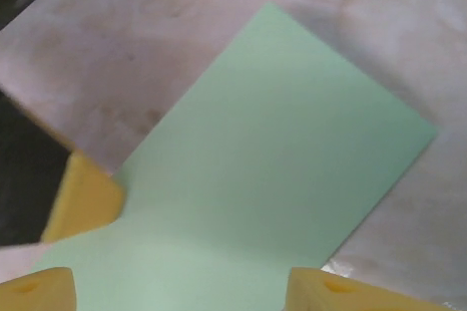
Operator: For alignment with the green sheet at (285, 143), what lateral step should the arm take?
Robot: right: 5.0 centimetres
